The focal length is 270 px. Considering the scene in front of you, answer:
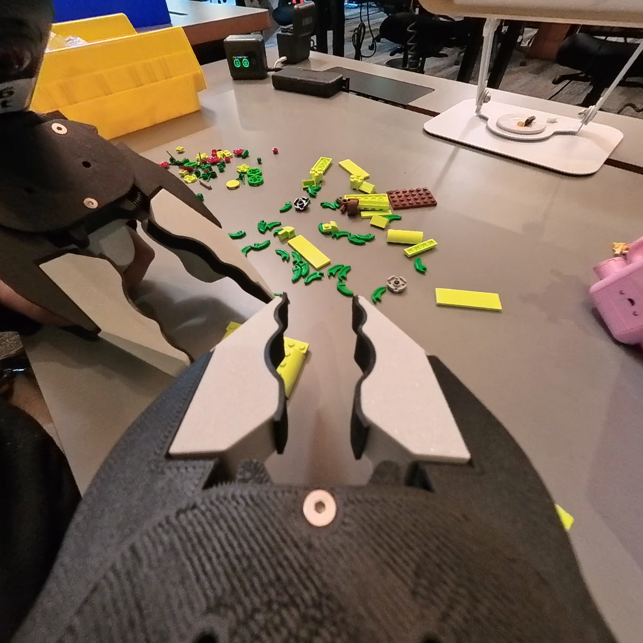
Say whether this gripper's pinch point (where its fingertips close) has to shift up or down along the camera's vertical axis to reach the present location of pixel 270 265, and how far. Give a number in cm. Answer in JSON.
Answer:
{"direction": "up", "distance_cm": 3.8}

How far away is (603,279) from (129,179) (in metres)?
0.322

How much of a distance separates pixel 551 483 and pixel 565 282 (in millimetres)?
165

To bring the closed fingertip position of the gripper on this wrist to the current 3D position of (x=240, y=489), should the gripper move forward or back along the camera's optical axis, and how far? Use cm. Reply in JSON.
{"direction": "back", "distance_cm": 10.0}

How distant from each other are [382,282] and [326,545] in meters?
0.207

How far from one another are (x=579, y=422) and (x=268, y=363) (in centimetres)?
19.4

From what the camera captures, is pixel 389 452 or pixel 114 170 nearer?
pixel 389 452

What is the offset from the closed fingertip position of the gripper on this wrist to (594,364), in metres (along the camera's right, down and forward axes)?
(0.185, 0.044, 0.030)

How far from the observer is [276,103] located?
1.602ft

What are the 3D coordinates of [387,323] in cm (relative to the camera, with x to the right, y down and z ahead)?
(2.7, 0.1, 10.9)

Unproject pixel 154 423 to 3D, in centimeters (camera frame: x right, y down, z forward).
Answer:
(-4.3, 2.6, 6.9)

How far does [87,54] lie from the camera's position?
350 mm

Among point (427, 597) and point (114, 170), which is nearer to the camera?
point (427, 597)

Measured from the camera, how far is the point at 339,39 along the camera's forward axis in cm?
198.7

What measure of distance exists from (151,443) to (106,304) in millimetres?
113

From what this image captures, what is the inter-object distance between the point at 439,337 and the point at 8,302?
0.907ft

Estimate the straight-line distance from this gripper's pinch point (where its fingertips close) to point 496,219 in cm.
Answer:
23.7

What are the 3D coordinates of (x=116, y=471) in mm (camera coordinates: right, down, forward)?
(-45, 33, 59)

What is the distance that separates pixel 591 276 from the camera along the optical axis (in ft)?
0.748

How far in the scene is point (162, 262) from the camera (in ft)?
0.846

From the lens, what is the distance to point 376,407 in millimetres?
74

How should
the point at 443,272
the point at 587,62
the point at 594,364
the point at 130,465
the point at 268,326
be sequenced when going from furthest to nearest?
the point at 587,62 → the point at 443,272 → the point at 594,364 → the point at 268,326 → the point at 130,465

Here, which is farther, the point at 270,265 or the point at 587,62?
the point at 587,62

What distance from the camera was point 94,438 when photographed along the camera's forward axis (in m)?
0.167

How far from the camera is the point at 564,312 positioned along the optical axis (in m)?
0.208

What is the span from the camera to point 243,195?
1.048 ft

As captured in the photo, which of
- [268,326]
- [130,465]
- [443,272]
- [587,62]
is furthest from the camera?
[587,62]
